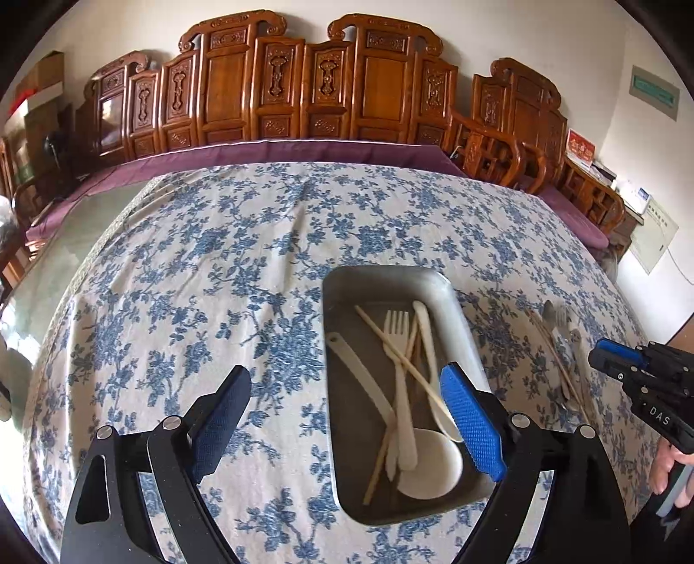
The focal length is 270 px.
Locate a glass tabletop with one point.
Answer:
(39,277)

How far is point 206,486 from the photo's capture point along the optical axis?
148 mm

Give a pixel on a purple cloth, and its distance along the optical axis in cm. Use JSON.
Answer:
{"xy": [277, 154], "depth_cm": 83.3}

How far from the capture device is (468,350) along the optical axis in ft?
0.663

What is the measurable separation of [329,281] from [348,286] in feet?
0.086

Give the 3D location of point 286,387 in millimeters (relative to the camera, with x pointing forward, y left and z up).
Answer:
(216, 52, -79)

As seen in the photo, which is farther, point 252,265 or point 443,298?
point 252,265

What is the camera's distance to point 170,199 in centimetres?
40.7

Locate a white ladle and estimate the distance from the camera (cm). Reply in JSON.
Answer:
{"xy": [427, 468], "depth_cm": 15.9}

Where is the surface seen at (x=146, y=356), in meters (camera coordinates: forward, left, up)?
(0.212, 0.204, -0.063)

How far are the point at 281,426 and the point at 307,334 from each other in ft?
0.303

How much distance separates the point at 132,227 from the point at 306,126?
91.2cm

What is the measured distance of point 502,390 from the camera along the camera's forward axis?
0.226m

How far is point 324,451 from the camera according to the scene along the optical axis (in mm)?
183

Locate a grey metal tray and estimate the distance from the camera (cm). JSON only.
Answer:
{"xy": [459, 313], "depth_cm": 21.8}

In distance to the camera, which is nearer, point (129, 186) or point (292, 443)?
point (292, 443)

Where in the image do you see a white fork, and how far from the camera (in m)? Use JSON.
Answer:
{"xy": [402, 396], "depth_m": 0.199}

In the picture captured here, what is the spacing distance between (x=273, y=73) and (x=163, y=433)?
127.8 centimetres

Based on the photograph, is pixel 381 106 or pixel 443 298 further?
pixel 381 106

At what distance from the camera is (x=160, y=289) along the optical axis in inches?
10.60

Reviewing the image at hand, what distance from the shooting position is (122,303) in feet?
0.811

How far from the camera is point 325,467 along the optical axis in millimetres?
174
